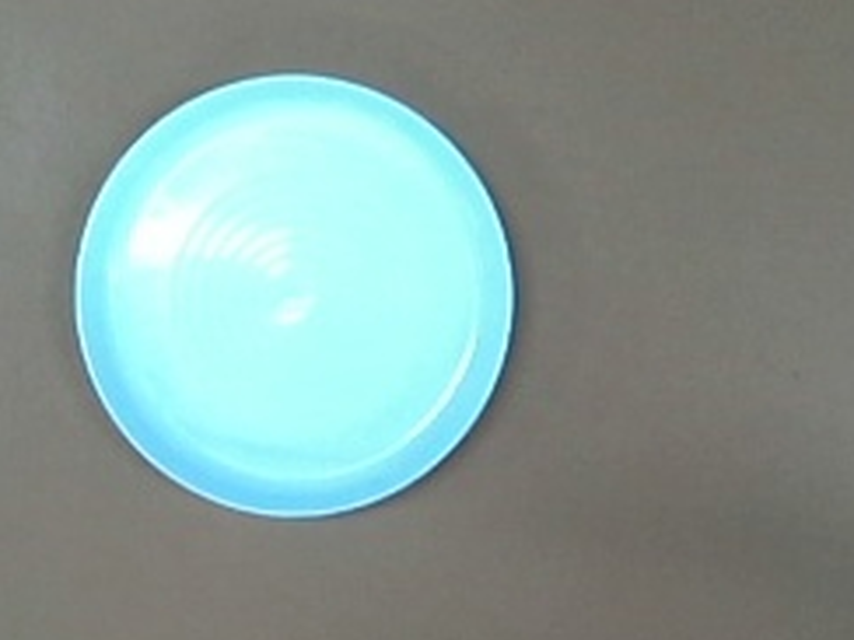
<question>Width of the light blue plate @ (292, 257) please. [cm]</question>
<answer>approximately 18.5 centimeters</answer>
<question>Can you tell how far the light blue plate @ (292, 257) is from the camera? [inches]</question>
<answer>approximately 23.0 inches</answer>
